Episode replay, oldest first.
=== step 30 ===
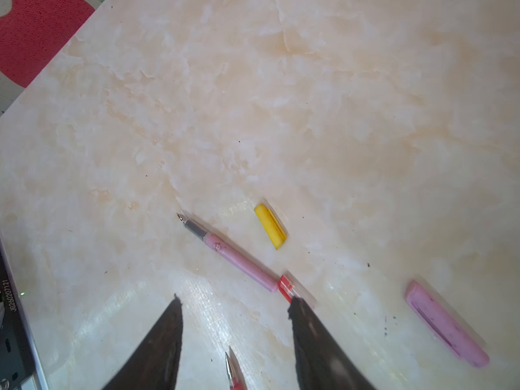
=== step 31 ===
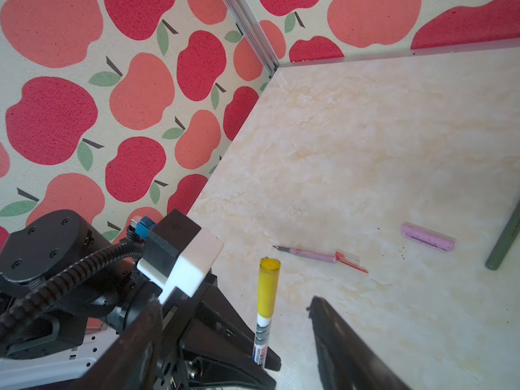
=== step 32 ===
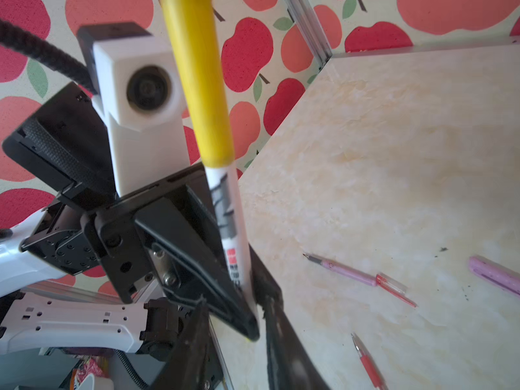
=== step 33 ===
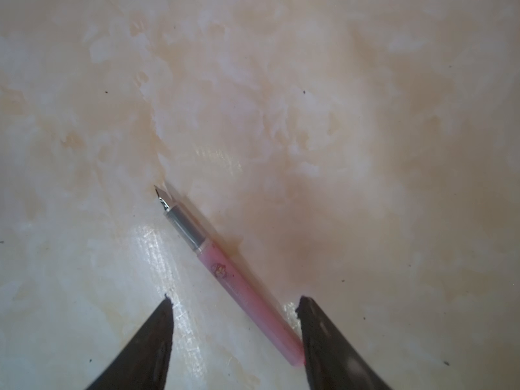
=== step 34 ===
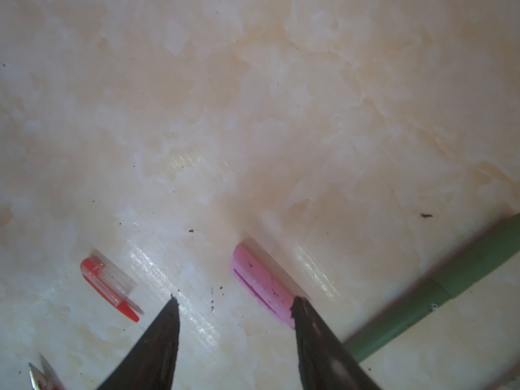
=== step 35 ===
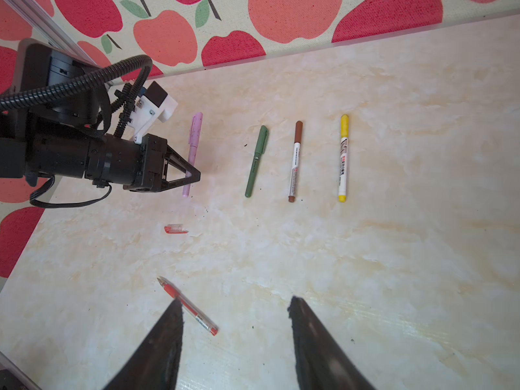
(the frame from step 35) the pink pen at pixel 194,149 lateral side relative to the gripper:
Left
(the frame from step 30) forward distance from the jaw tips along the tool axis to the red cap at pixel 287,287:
7.7 cm
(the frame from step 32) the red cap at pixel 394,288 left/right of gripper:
Right
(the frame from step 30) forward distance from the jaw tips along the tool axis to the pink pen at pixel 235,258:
9.9 cm
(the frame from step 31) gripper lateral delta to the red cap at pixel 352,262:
Right: 18.9 cm
